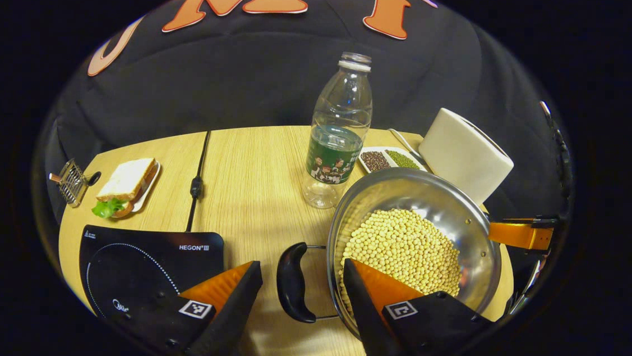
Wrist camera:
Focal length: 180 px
pixel x=363, y=315 camera distance: 77 millimeters.
pixel x=336, y=238 camera distance: 147 millimeters.
pixel x=264, y=212 camera distance: 251 millimeters.
pixel x=330, y=68 camera distance: 360 millimeters.
pixel x=185, y=79 camera distance: 279 millimeters.
